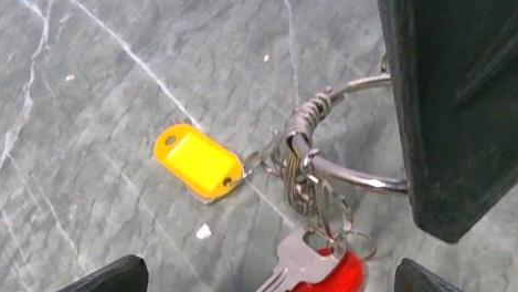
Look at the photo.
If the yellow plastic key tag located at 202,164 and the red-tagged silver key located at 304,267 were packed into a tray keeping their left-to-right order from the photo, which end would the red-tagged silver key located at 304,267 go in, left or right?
right
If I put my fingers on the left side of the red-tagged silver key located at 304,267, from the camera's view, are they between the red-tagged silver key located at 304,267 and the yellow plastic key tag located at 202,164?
yes
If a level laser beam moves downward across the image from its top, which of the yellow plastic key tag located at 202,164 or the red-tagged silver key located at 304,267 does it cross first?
the yellow plastic key tag
